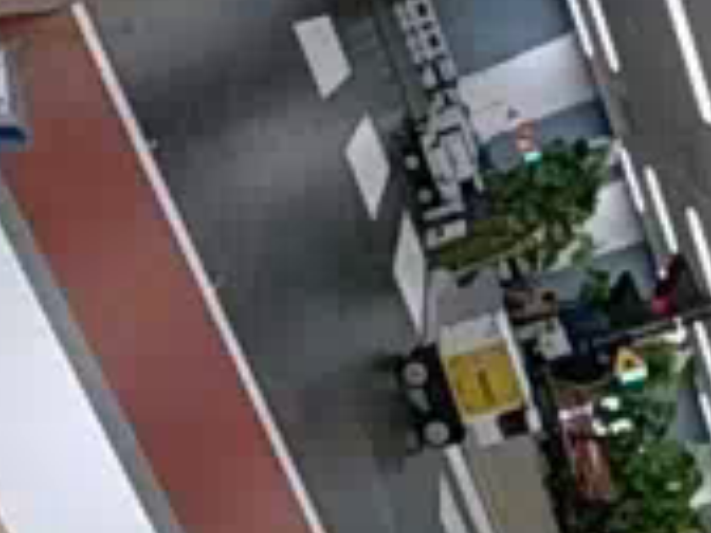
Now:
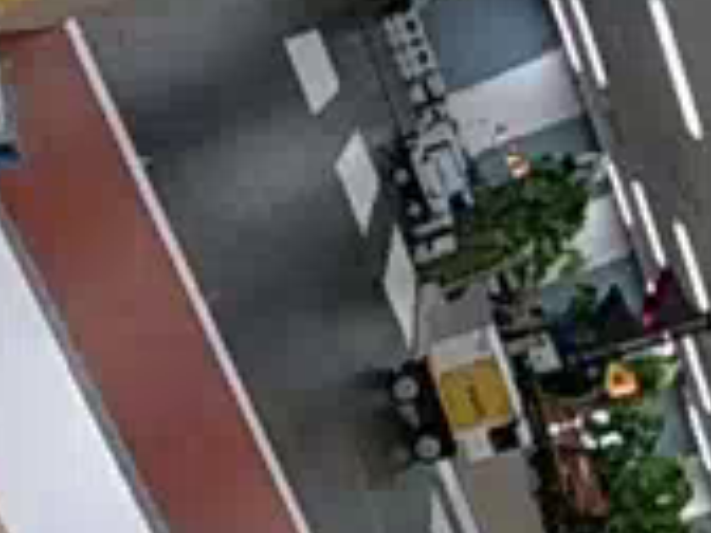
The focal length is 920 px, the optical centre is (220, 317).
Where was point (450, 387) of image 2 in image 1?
[460, 372]
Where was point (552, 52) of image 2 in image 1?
[565, 36]
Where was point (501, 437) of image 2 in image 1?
[510, 423]
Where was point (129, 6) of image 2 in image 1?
out of view
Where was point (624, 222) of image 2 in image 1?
[636, 208]
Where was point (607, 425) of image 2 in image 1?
[617, 411]
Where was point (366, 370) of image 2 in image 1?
[375, 355]
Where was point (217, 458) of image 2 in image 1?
[224, 442]
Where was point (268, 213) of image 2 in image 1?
[277, 198]
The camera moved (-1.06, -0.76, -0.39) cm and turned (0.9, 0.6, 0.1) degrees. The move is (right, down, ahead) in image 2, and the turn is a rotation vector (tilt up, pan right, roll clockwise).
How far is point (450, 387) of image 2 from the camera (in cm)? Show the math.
In image 1: (460, 372)
Lens distortion: small
With the camera's turn undone = (460, 372) rotated by (-0.9, -0.6, -0.1) degrees = (450, 386)
Disparity in y = 386 − 387 = -1 px, too small to triangulate
Estimated depth ≈ 536.3 cm
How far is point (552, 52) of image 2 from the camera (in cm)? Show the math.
In image 1: (565, 36)
Lens distortion: small
With the camera's turn undone = (565, 36) rotated by (-0.9, -0.6, -0.1) degrees = (552, 52)
Disparity in x = 552 − 552 = 0 px, too small to triangulate
Estimated depth ≈ 1188.8 cm
